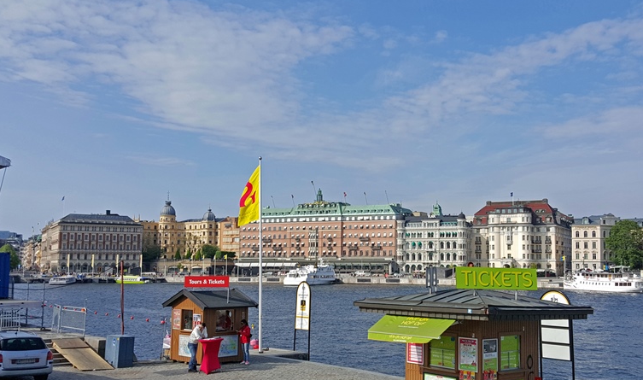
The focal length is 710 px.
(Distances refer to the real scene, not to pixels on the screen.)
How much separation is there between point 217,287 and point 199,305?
169 centimetres

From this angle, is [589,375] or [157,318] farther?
[157,318]

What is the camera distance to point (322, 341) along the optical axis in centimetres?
4793

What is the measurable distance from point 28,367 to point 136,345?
2495cm

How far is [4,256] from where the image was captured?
135ft

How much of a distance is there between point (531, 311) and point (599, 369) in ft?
77.2

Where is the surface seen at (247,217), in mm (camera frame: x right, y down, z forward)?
(-3321, 1234, 31844)

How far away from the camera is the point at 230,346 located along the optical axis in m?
25.4

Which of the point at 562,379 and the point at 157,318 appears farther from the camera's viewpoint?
the point at 157,318

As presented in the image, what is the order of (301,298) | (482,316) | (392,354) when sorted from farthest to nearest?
(392,354), (301,298), (482,316)

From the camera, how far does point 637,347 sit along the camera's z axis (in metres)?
46.4

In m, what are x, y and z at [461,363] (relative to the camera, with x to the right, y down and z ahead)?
(3.20, 3.97, 15.98)

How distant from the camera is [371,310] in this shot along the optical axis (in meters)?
17.9

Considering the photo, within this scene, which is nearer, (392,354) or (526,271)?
(526,271)

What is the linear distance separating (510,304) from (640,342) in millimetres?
38928

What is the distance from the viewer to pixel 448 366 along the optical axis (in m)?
16.4

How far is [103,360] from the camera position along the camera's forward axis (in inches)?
976

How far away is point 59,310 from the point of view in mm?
33074

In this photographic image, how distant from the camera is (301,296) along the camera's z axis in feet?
95.6

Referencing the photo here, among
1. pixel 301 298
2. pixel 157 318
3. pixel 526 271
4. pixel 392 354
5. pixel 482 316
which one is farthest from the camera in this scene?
pixel 157 318

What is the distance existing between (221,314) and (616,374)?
21.0m

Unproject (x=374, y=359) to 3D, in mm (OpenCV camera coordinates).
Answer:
(2846, 9070, 37664)

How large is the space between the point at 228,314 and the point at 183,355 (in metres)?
2.28
